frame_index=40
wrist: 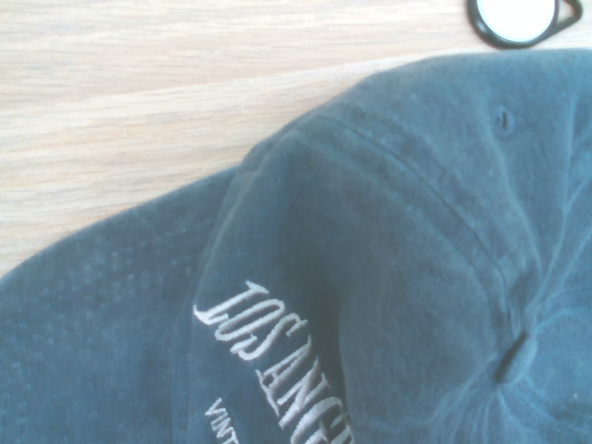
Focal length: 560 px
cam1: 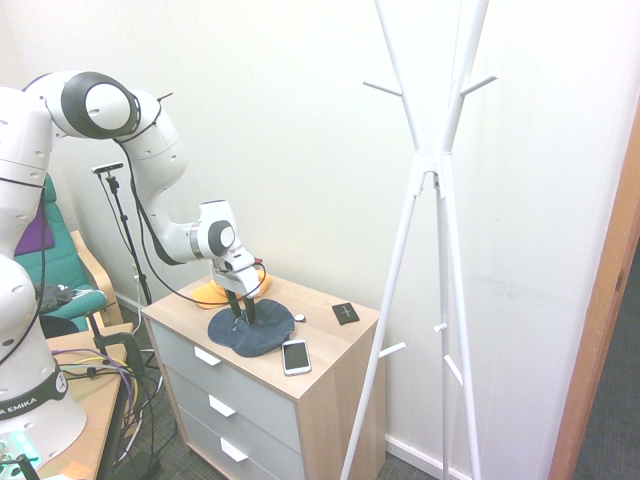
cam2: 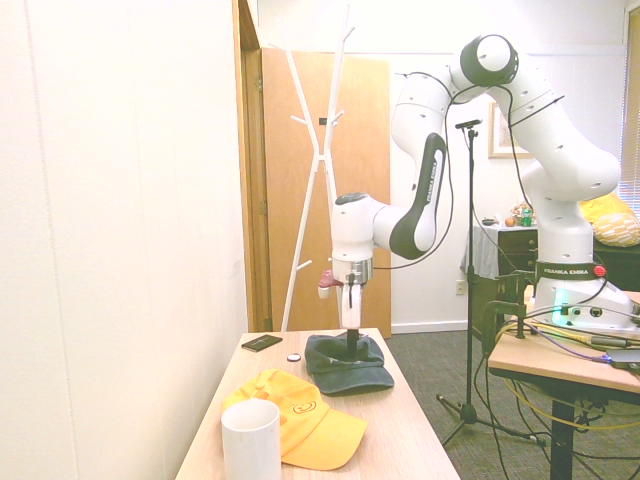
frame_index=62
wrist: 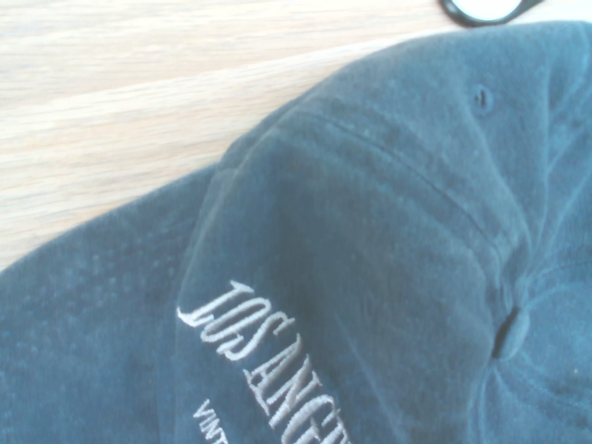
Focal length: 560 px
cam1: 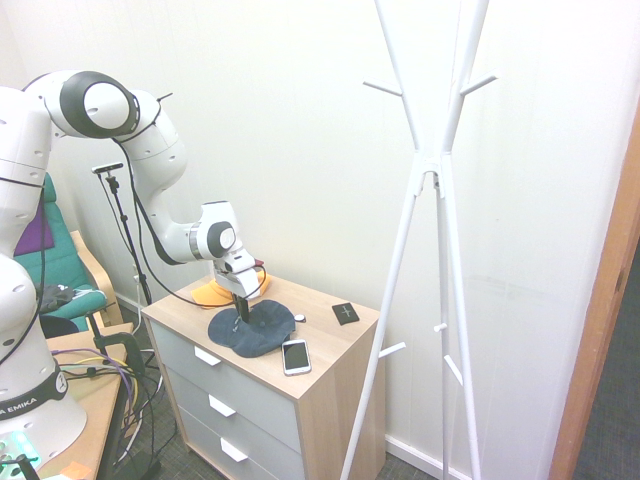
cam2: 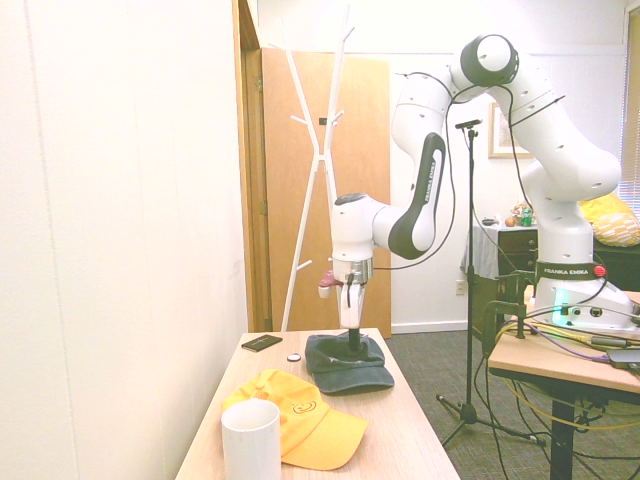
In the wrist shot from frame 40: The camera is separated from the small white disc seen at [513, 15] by 19.8 cm.
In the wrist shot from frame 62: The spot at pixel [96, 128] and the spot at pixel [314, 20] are 7.7 cm apart.
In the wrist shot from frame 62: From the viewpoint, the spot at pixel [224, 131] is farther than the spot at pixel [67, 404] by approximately 2.4 cm.
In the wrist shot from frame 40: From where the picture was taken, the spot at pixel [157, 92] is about 17.6 cm away.
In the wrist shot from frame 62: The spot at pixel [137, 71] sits 17.4 cm from the camera.
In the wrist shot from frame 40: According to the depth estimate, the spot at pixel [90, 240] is 16.6 cm from the camera.
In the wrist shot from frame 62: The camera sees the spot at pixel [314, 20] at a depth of 18.5 cm.
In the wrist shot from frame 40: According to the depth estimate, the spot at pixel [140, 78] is 17.5 cm from the camera.
